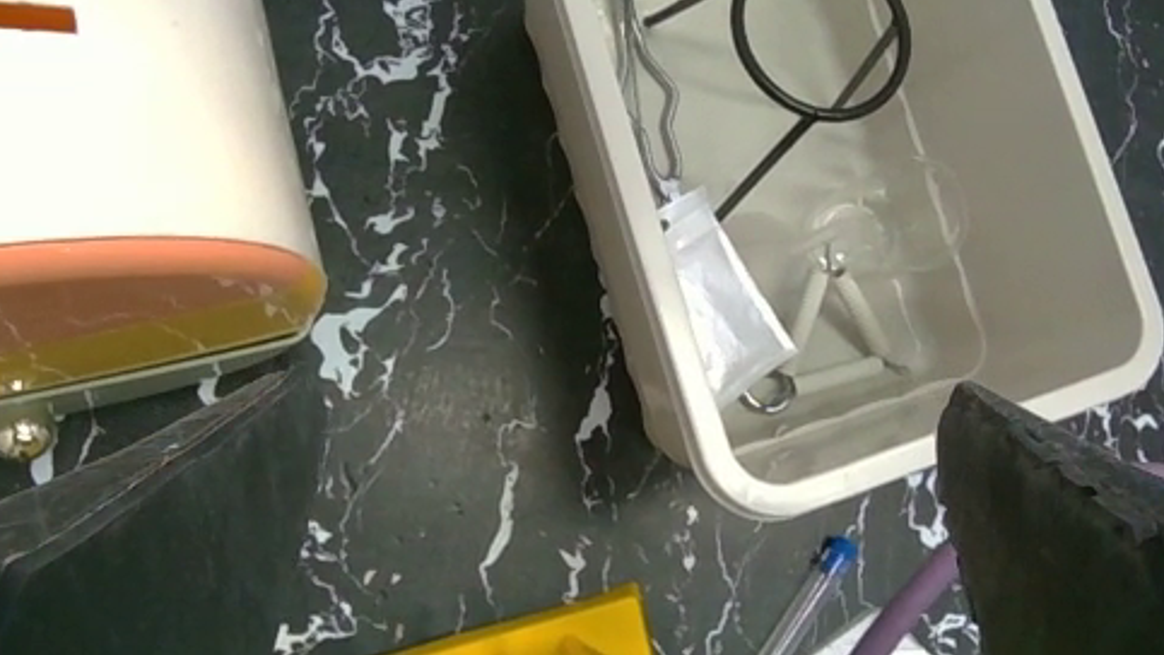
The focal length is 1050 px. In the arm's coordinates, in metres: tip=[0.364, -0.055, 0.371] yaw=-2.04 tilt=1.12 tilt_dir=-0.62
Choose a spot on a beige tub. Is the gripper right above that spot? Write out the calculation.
Beige tub: pixel (1059, 189)
Spot straight below the gripper: (414, 471)
Gap right in the picture ≈ 0.262 m
Gap up in the picture ≈ 0.120 m
Picture right, in the arm's axes = (cos(yaw), sin(yaw)) = (cos(-2.04), sin(-2.04)) = (-0.452, -0.892)
Picture up, in the arm's axes = (-sin(yaw), cos(yaw)) = (0.892, -0.452)
Move = gap right · picture right + gap up · picture up = 0.262 · (-0.452, -0.892) + 0.120 · (0.892, -0.452) = (-0.011, -0.288) m
New position = tip + move = (0.364, -0.055) + (-0.011, -0.288) = (0.353, -0.343) m
Distance to move = √((-0.011)² + (-0.288)²) = 0.288 m
Lined up (within 0.02 m)? 0.288 ≥ 0.02, so no
